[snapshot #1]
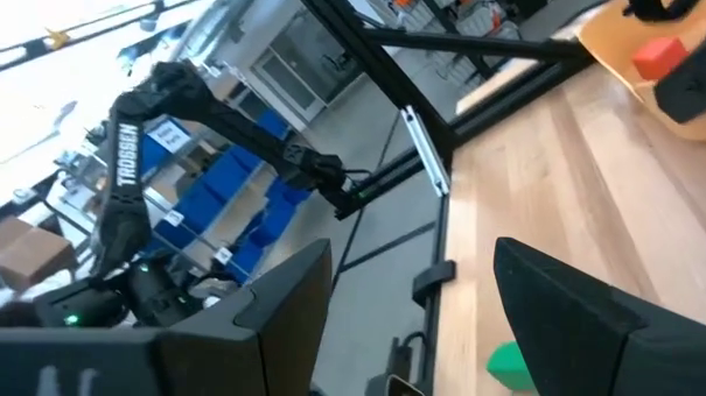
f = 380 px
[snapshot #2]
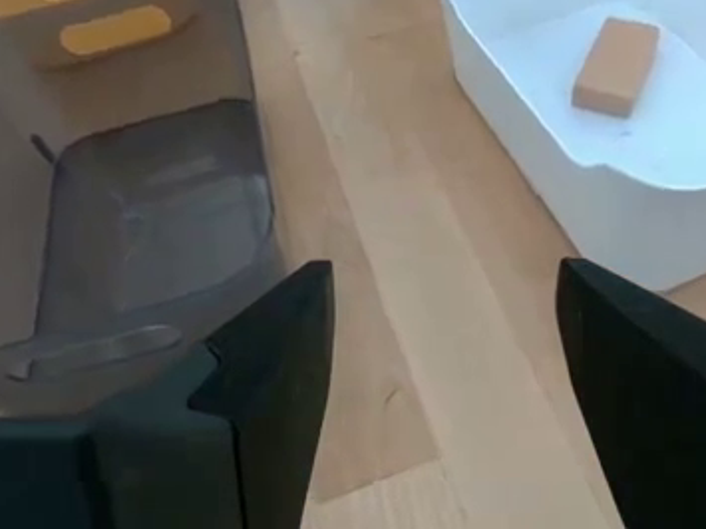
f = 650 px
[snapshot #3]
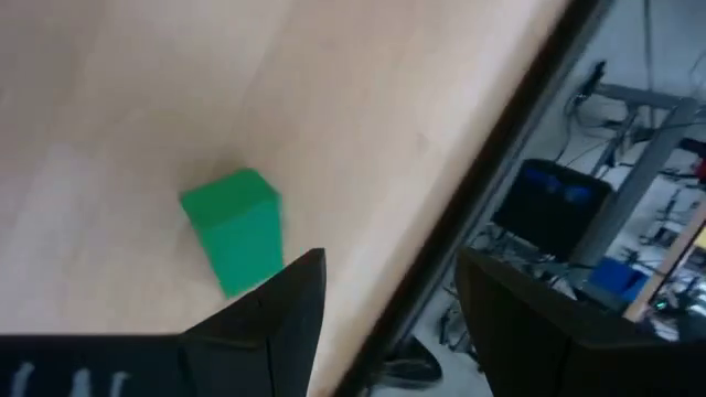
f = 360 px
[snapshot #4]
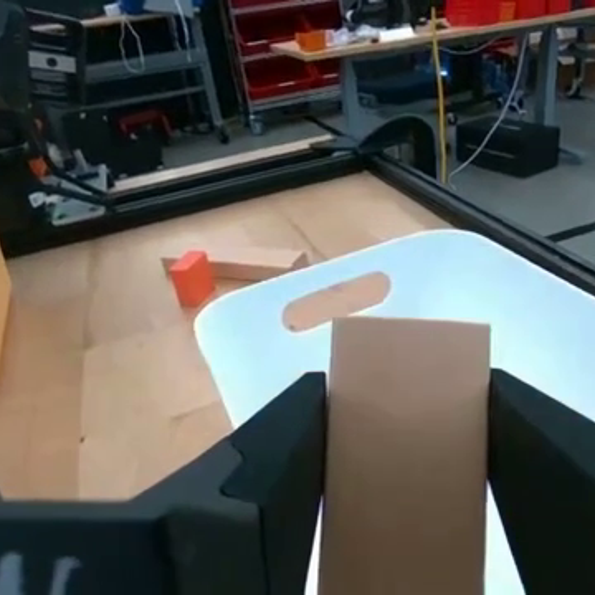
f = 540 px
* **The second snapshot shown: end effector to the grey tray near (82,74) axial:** 0.241 m
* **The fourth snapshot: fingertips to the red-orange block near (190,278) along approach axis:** 0.260 m
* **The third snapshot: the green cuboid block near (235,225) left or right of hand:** left
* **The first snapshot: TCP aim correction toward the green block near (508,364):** right 0.079 m, then down 0.145 m
